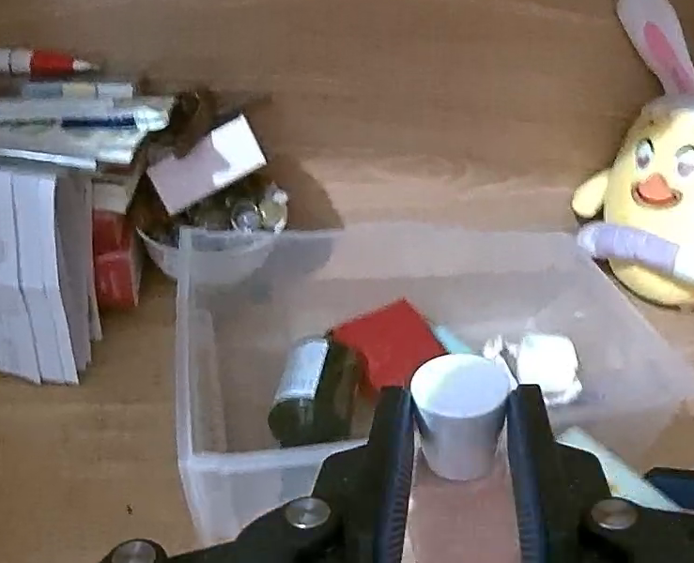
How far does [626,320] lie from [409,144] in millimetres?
230

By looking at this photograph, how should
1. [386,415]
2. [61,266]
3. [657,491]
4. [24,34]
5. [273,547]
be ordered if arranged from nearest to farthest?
[273,547]
[386,415]
[657,491]
[61,266]
[24,34]

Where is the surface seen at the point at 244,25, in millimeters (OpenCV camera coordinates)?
(-79, -179, 380)

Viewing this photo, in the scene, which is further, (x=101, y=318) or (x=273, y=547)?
(x=101, y=318)

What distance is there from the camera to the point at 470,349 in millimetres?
389

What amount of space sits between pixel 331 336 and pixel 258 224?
0.319 feet

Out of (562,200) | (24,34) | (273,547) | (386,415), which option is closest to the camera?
(273,547)

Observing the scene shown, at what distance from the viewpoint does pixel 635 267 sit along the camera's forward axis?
1.385 ft

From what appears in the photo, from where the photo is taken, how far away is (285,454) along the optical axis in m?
0.214

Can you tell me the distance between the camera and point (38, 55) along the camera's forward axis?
344 mm

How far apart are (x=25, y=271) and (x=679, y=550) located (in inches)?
11.93

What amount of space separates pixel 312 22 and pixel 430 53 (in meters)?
0.096

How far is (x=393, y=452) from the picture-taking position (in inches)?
3.85

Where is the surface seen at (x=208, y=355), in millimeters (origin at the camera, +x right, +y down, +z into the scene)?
(-78, 41, 314)

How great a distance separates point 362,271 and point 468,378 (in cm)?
24.4

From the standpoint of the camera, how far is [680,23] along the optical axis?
1.405ft

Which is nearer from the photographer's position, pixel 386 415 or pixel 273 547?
pixel 273 547

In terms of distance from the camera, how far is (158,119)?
0.304 meters

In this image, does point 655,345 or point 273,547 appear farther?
point 655,345

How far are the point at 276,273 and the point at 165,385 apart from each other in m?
0.097

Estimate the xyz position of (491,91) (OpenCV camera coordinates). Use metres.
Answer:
(0.116, -0.157, 0.446)

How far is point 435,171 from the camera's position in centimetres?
48.1

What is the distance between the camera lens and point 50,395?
1.024 feet
